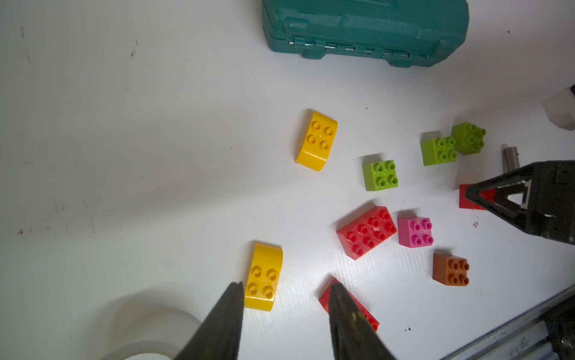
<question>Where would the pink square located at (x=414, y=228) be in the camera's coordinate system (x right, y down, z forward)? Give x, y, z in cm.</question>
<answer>(15.3, 5.4, 24.1)</answer>
